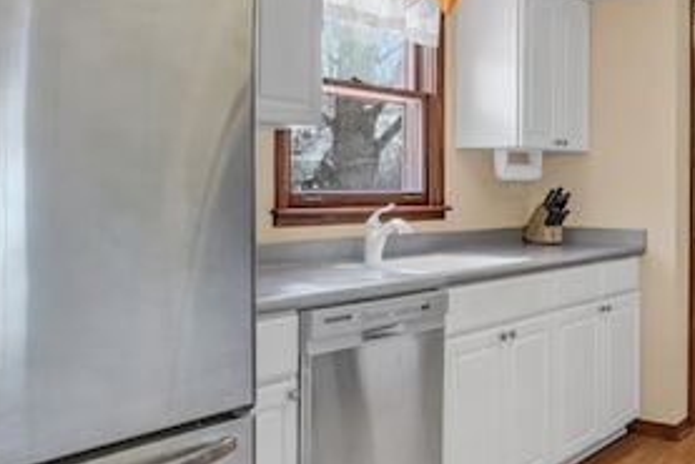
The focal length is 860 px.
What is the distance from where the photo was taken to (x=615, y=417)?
12.6 feet

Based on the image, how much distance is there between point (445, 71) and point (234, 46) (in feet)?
7.34

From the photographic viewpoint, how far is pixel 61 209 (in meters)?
1.40

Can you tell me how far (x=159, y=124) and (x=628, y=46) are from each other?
121 inches

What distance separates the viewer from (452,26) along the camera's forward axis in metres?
3.76

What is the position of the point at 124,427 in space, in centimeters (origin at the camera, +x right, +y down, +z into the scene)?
(-36, 32, 152)

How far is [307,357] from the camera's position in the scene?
2.32m

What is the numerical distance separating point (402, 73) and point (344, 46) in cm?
39

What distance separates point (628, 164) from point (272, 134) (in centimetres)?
192

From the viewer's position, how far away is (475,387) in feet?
9.69

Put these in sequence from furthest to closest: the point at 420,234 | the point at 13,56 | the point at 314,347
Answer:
the point at 420,234 → the point at 314,347 → the point at 13,56

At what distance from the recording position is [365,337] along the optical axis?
2.47 meters

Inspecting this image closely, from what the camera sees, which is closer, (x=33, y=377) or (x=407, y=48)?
(x=33, y=377)

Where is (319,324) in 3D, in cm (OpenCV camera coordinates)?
(-6, 24, 233)

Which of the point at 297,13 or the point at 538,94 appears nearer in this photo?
the point at 297,13

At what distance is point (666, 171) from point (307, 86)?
6.90 feet

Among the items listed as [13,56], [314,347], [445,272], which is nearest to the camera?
[13,56]

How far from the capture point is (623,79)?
402 centimetres

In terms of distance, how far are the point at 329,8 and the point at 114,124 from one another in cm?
177

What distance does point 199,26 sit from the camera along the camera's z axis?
5.16ft

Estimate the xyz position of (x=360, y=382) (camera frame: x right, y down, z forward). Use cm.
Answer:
(4, 42, 247)

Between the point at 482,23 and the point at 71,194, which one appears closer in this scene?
the point at 71,194

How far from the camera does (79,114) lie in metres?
1.42
